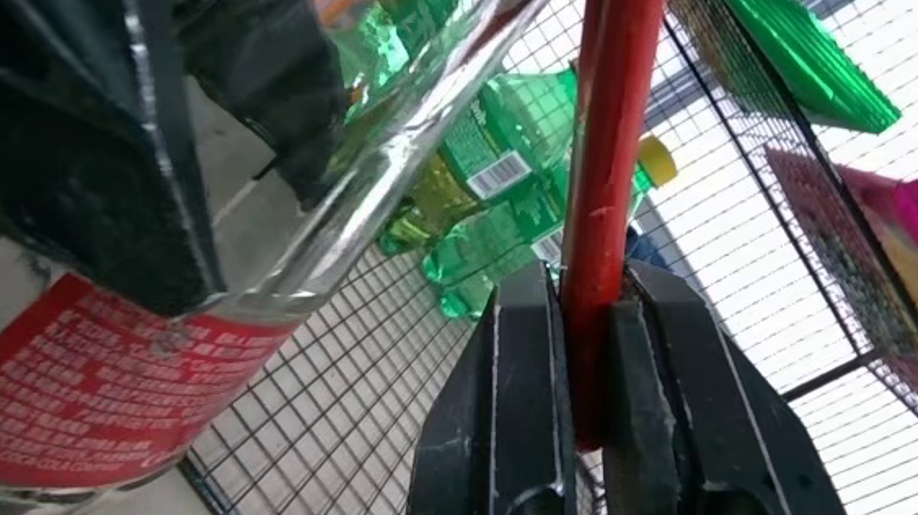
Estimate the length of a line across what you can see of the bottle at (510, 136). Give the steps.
Actual size ≈ 12.8 cm
Opposite edges: (427, 243), (563, 70)
Size in pixels = √((563 − 427)² + (243 − 70)²) = 220 px
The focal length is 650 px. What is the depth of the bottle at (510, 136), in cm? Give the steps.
Depth = focal length × actual size / size in pixels = 650 × 12.8 / 220 = 37.8 cm
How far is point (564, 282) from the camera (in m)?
0.08
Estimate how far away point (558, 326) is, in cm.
7.6
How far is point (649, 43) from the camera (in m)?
0.07
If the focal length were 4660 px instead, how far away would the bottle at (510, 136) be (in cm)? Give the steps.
Depth = focal length × actual size / size in pixels = 4660 × 12.8 / 220 = 271.1 cm
